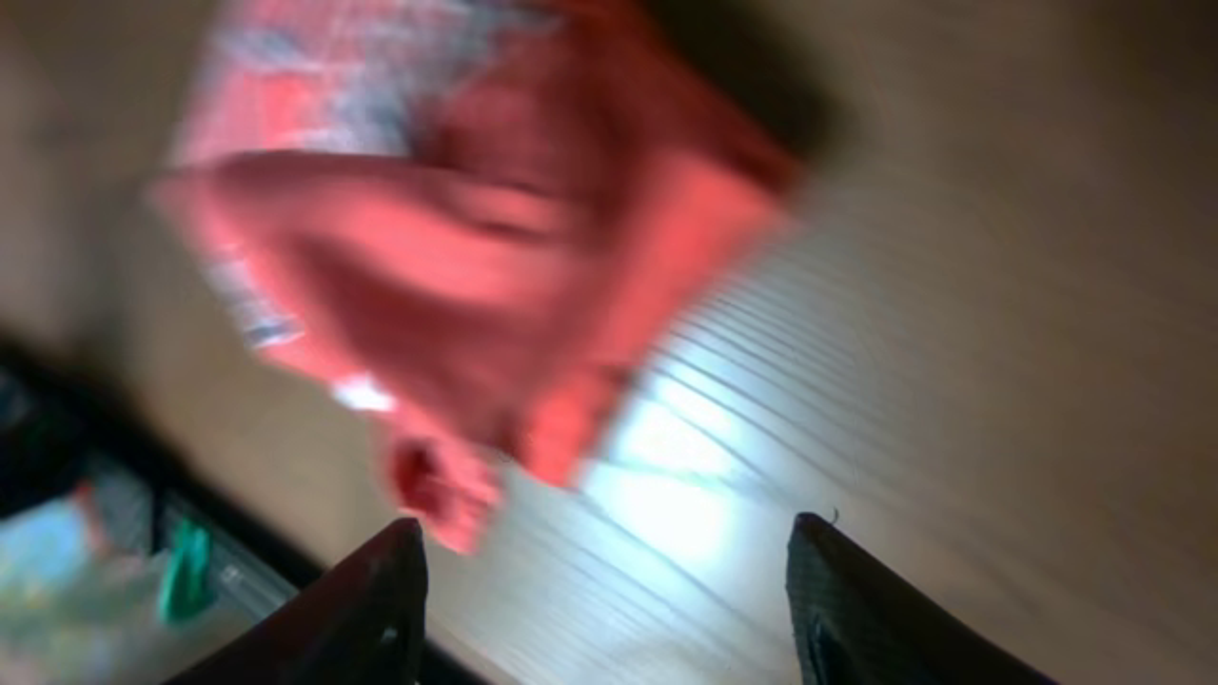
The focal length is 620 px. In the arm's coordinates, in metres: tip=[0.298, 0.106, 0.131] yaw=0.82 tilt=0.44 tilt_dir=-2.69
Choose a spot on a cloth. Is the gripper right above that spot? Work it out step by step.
Cloth: at (471, 227)
Going straight down, the gripper lands at: (767, 338)
Error right in the picture ~ -0.050 m
Error up in the picture ~ 0.046 m
Picture right, in the arm's axes = (cos(yaw), sin(yaw)) = (cos(0.82), sin(0.82)) = (0.682, 0.731)
Picture up, in the arm's axes = (-sin(yaw), cos(yaw)) = (-0.731, 0.682)
Move = error right * picture right + error up * picture up = -0.050 * (0.682, 0.731) + 0.046 * (-0.731, 0.682) = (-0.068, -0.005) m
Target = tip + move = (0.298, 0.106) + (-0.068, -0.005) = (0.230, 0.101) m
Distance to move = sqrt((-0.068)**2 + (-0.005)**2) = 0.068 m
Lined up (within 0.02 m)? 0.068 >= 0.02, so no
